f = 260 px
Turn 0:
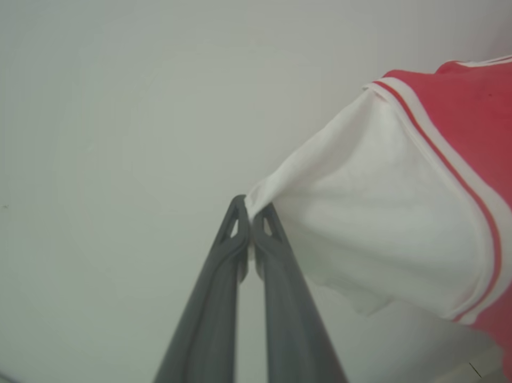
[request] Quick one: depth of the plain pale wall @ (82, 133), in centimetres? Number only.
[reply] 27.5
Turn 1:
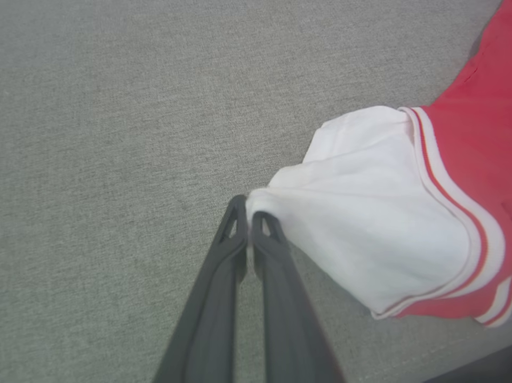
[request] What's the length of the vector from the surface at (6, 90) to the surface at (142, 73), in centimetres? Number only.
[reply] 11.5
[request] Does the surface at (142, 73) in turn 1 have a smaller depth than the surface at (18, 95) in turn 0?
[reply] yes
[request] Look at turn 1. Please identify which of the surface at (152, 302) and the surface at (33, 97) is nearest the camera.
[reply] surface at (152, 302)
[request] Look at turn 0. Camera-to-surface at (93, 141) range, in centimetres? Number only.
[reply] 27.9
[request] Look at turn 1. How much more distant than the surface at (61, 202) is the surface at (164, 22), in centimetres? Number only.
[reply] 6.2
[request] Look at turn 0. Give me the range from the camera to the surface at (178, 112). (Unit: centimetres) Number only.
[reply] 27.2
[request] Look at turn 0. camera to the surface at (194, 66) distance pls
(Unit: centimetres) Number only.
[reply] 25.8
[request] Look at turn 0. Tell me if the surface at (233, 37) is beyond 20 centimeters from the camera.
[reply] yes
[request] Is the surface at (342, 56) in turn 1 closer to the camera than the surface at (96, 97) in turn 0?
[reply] yes
